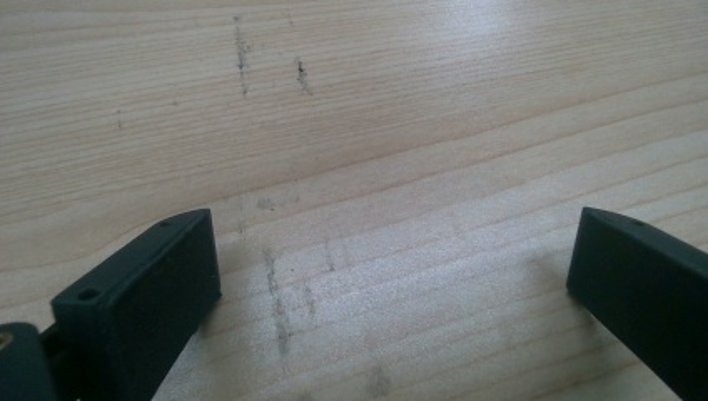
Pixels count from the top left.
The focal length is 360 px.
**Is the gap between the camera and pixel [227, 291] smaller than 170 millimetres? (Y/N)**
Y

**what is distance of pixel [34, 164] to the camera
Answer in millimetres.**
Its depth is about 117 millimetres.

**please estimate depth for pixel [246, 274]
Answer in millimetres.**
It's about 102 millimetres away.

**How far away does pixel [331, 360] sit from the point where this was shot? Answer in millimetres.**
That's 93 millimetres.

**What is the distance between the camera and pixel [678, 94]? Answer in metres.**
Approximately 0.128 metres.

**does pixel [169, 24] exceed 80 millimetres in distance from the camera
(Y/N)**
Y

